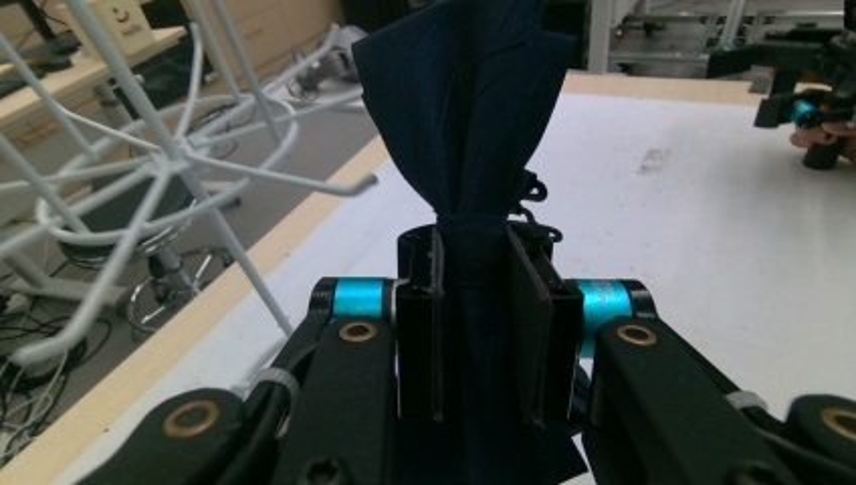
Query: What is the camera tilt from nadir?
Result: About 49 deg.
